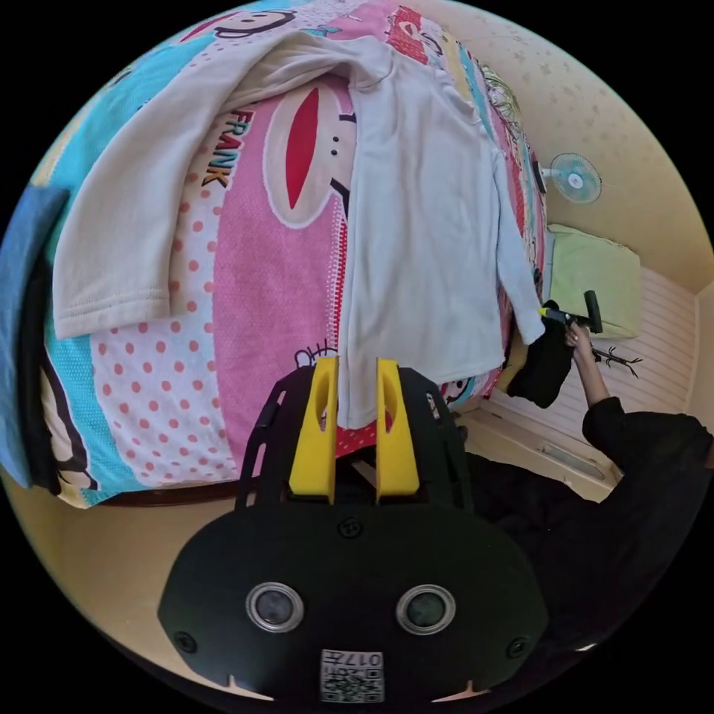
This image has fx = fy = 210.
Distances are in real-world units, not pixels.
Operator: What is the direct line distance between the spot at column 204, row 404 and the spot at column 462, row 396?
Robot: about 497 millimetres
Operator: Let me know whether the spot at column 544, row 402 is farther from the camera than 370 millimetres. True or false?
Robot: true
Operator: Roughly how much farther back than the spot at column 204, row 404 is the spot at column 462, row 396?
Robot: about 327 millimetres
